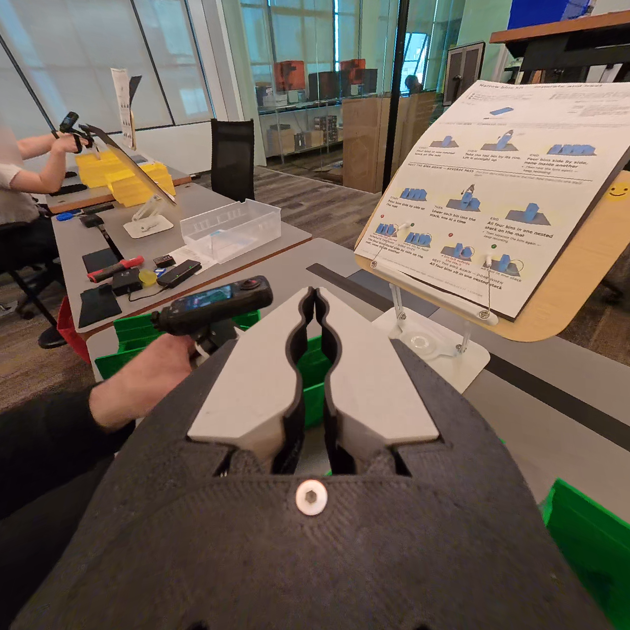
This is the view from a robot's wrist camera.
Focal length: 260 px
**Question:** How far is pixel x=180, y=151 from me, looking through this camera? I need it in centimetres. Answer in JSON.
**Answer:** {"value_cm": 438.9}

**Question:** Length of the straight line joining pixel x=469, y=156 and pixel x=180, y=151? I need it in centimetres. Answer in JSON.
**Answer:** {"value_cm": 527.9}

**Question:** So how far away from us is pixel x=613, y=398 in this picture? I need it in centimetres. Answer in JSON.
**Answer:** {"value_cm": 43.5}

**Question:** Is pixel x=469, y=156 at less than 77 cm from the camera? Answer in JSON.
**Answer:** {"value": true}

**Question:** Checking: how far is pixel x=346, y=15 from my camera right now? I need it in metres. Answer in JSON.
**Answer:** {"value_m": 4.702}

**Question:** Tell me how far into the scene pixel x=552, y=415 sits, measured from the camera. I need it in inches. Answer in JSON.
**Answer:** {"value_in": 16.6}

